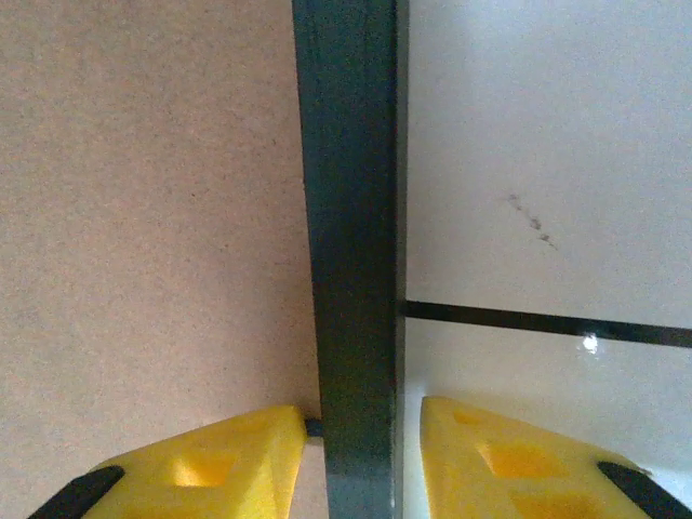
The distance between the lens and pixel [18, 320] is 5 in.
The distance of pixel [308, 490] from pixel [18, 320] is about 4 in.
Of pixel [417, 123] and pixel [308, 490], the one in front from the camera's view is pixel [417, 123].
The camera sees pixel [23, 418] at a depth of 5 in.
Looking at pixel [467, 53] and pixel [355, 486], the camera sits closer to pixel [467, 53].
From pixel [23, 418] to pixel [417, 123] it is 6 in.
